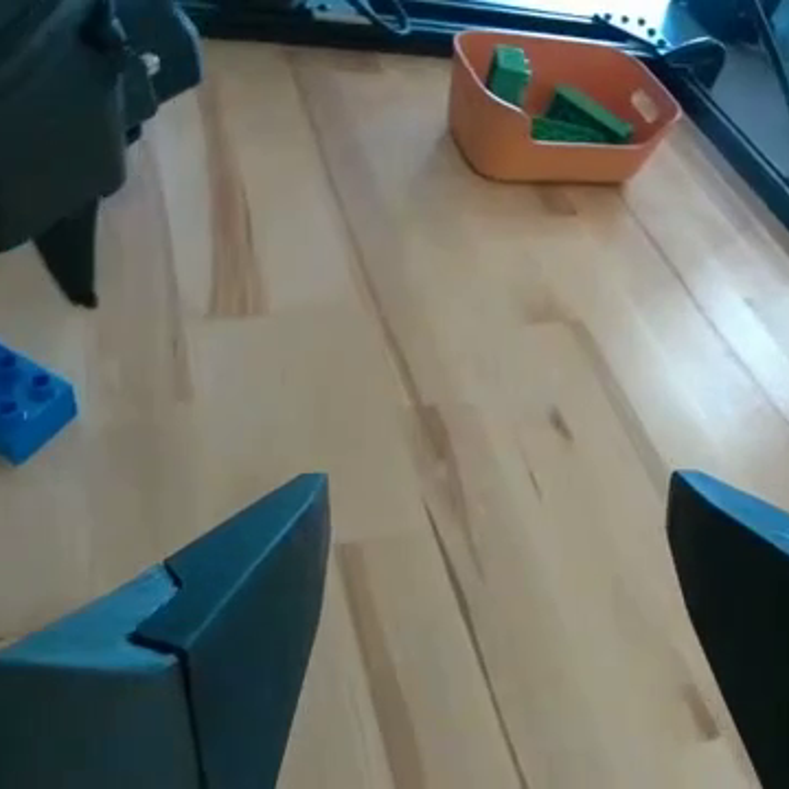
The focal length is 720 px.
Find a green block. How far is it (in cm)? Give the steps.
Position in the image: (573, 108)
Endpoints: (553, 99), (633, 130)
Size in the image = √((633 − 553)² + (130 − 99)²) = 86 px
Physical size ≈ 6.2 cm
Depth = focal length × physical size ÷ size in the image = 720 × 6.2 ÷ 86 = 51.9 cm
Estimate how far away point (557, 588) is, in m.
0.302
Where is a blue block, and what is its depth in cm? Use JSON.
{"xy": [12, 406], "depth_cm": 26.7}
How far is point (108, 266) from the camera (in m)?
0.350
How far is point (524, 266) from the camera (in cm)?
43.5
